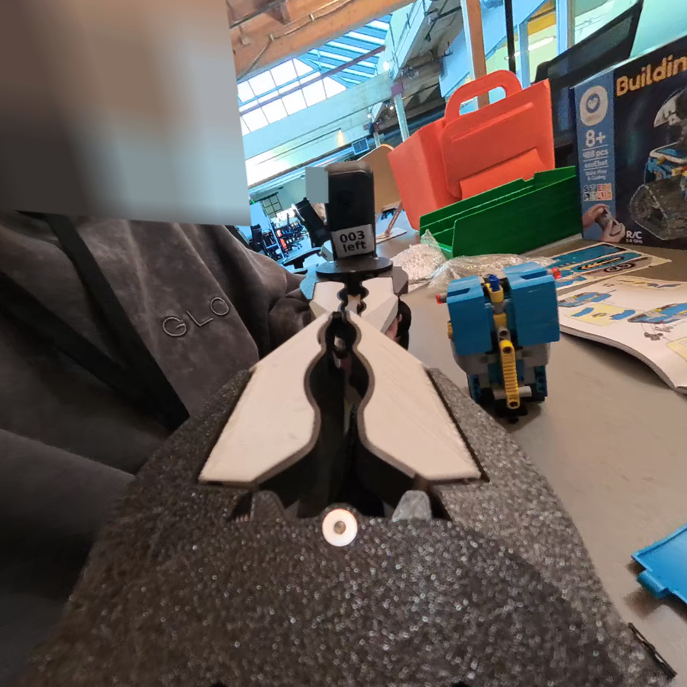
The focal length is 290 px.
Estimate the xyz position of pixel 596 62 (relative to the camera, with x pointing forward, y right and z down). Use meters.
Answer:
(0.959, 0.841, -0.935)

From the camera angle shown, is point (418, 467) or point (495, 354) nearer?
point (418, 467)

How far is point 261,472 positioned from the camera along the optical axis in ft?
0.21

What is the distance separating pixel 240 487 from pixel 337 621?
32mm

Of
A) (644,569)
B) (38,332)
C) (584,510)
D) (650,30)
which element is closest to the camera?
(644,569)

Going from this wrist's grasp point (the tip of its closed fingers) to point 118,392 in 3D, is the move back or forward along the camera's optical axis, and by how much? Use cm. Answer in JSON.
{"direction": "forward", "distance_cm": 7.0}

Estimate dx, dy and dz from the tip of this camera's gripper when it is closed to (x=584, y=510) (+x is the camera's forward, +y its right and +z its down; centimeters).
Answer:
(1.4, 14.0, 11.1)

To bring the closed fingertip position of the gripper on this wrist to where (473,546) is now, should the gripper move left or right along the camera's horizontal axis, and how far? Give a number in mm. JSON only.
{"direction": "right", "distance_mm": 23}

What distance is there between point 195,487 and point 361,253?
0.868 feet

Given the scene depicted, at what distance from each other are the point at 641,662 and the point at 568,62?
1.67 meters

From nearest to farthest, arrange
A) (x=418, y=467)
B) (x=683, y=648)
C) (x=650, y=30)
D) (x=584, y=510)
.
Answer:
(x=418, y=467)
(x=683, y=648)
(x=584, y=510)
(x=650, y=30)

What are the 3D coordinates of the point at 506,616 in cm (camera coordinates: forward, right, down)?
(4.2, 2.4, 3.9)

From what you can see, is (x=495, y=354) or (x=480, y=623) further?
(x=495, y=354)

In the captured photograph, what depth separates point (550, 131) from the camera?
2.148 feet

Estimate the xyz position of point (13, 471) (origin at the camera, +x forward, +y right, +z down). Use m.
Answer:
(0.134, -0.153, 0.059)

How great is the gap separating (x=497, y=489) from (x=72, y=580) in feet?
0.68

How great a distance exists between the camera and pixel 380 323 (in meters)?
0.18

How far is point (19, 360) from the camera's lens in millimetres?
177

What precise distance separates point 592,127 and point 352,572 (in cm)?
60.4

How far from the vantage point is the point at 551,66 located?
3.677 feet

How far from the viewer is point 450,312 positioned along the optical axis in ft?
0.67

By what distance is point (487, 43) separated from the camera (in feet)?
16.31

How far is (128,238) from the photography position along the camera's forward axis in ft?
0.85

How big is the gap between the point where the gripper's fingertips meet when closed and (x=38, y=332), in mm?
200

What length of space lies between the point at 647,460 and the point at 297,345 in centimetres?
22.7

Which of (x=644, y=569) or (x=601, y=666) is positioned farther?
(x=644, y=569)

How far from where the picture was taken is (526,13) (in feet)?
14.91
